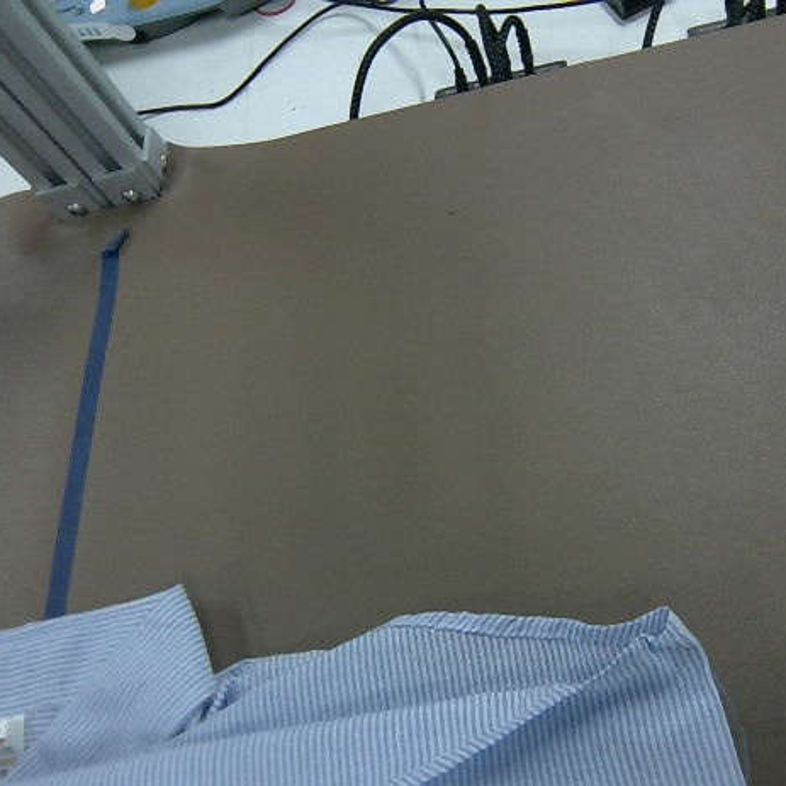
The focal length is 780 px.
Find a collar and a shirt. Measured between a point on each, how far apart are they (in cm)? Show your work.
Collar: pixel (114, 679), depth ≈ 30.7 cm
Shirt: pixel (482, 713), depth ≈ 26.6 cm
Offset across the image ≈ 14.5 cm
Depth offset = 30.7 − 26.6 = 4.1 cm
Straight-line distance = √(offset across the image² + depth offset²) = √(14.5² + 4.1²) = 15.1 cm
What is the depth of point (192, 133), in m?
0.619
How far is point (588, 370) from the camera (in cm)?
32.7
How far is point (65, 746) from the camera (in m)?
0.300
